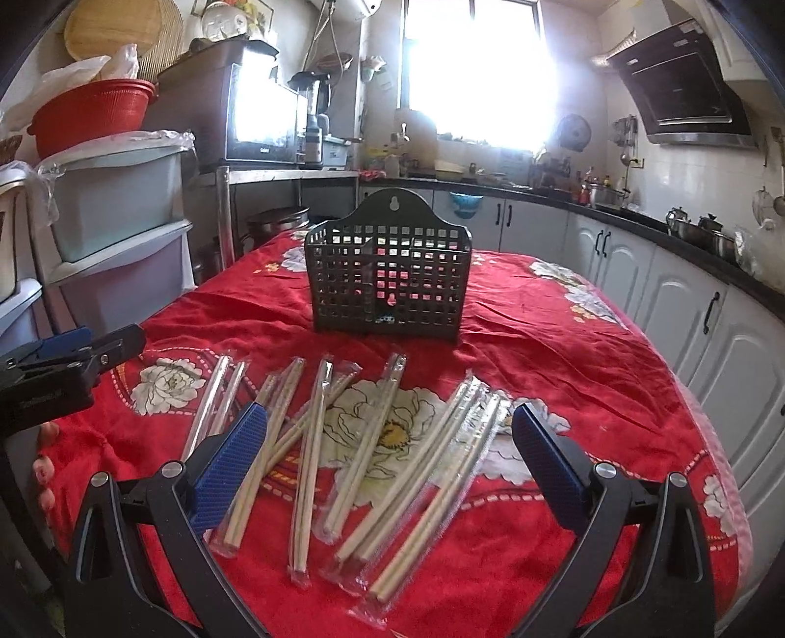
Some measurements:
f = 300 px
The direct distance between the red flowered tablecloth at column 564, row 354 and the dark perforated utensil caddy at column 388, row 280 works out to 8.6 inches.
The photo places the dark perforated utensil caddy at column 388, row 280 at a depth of 12.8 inches.
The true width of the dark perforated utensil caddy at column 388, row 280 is 6.9 inches.
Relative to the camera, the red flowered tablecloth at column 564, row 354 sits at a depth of 11.9 inches.
